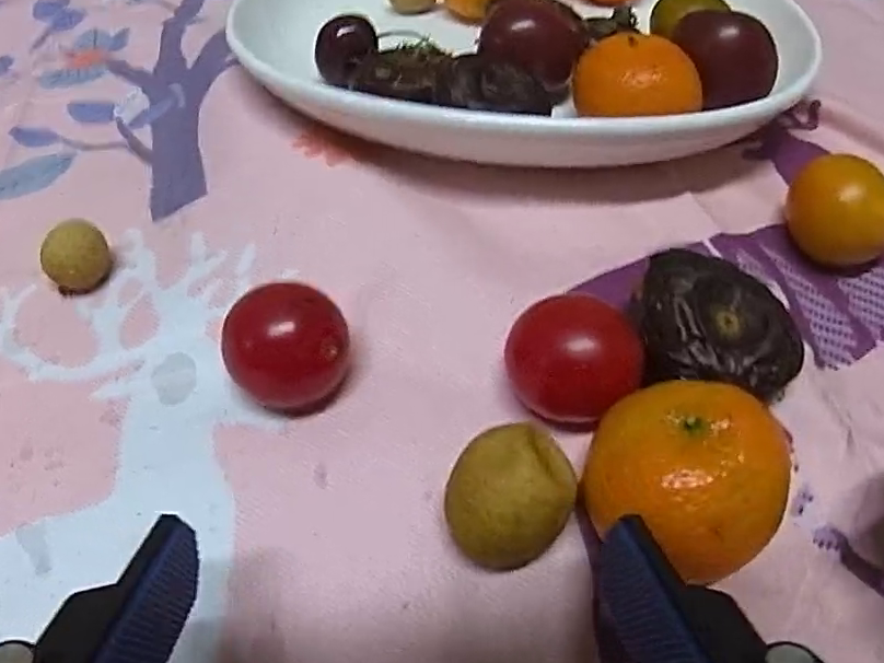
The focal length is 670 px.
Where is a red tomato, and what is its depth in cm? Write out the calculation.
Location: (572, 359)
Edge pixels: (519, 403), (623, 312)
Size in pixels = sqrt((623 - 519)^2 + (403 - 312)^2) = 138 px
Physical size: about 3.1 cm
Depth = focal length * physical size / size in pixels = 670 * 3.1 / 138 = 15.1 cm
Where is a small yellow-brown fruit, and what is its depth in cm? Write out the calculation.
Location: (509, 496)
Edge pixels: (456, 549), (558, 447)
Size in pixels = sqrt((558 - 456)^2 + (549 - 447)^2) = 144 px
Physical size: about 2.8 cm
Depth = focal length * physical size / size in pixels = 670 * 2.8 / 144 = 13.0 cm
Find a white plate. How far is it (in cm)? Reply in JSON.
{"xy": [299, 20], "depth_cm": 28.7}
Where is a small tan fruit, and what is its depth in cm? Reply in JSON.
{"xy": [74, 255], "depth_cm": 19.4}
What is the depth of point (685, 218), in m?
0.196
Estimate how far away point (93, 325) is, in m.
0.192
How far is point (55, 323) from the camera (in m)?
0.193
